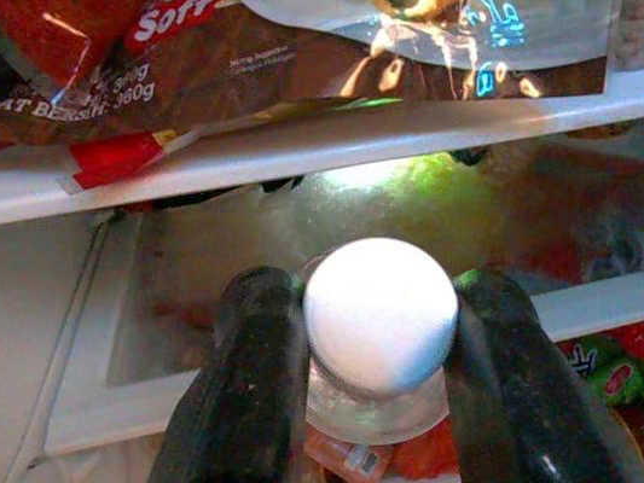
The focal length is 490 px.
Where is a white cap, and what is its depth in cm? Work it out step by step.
Location: (379, 300)
Endpoints: (303, 303), (454, 328)
Size in pixels = sqrt((454 - 303)^2 + (328 - 303)^2) = 153 px
Real size ≈ 2.7 cm
Distance from the camera = focal length * real size / size in pixels = 490 * 2.7 / 153 = 8.6 cm
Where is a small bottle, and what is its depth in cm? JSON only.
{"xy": [358, 464], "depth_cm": 43.0}
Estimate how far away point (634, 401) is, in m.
0.434
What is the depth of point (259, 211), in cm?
47.3
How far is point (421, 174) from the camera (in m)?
0.497
